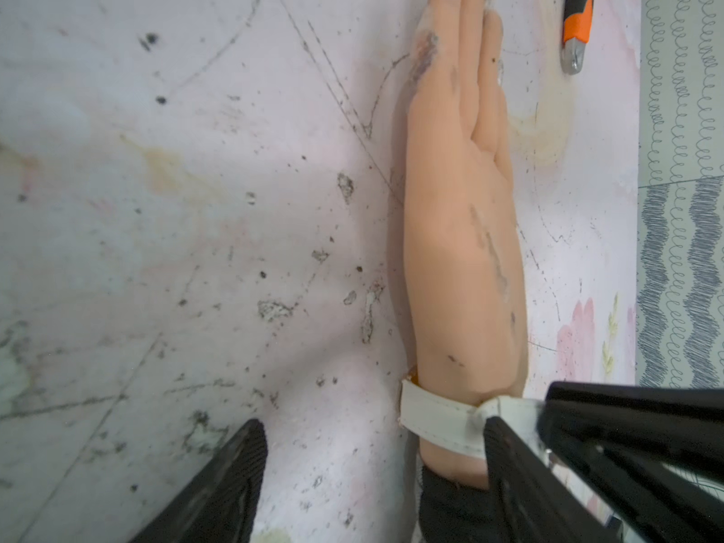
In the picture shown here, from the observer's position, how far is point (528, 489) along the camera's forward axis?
6.9 cm

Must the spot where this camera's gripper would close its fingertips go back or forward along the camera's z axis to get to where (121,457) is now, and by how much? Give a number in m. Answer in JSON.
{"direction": "back", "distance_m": 0.018}

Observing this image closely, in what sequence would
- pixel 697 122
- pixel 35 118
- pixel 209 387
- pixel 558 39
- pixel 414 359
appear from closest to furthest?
pixel 35 118 < pixel 209 387 < pixel 414 359 < pixel 558 39 < pixel 697 122

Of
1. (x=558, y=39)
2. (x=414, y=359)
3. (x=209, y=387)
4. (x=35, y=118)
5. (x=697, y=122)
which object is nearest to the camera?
(x=35, y=118)

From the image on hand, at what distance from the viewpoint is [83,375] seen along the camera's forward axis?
73mm

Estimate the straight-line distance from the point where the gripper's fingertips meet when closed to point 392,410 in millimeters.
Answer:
40

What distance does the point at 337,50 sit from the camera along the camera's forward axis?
10.9 centimetres

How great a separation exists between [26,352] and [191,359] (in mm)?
31

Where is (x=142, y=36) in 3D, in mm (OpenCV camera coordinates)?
(-54, -54, 76)

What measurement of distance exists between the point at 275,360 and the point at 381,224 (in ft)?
0.206

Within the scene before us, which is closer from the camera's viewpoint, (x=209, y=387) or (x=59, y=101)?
(x=59, y=101)

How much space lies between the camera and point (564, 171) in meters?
0.243

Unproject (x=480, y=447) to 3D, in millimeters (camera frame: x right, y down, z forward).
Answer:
(37, 52, 95)

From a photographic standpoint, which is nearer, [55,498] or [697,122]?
[55,498]

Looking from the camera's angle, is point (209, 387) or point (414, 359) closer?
point (209, 387)

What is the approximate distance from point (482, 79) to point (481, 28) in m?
0.020

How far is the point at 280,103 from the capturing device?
9.7 cm

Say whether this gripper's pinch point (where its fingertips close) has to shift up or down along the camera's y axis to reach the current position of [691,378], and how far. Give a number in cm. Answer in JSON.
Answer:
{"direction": "down", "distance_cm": 10.3}

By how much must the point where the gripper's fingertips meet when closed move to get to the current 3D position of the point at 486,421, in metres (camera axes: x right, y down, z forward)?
(0.037, -0.002, 0.004)

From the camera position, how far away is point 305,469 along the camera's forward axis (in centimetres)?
10.9

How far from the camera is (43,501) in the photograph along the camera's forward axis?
0.229 feet

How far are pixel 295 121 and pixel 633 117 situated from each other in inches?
19.30

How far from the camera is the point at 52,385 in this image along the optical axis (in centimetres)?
7.0

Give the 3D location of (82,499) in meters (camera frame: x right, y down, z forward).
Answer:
(-0.064, 0.049, 0.074)

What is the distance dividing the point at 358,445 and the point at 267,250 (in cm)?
8.0

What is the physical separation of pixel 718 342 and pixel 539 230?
17.79 inches

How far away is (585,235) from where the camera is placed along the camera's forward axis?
27.9 centimetres
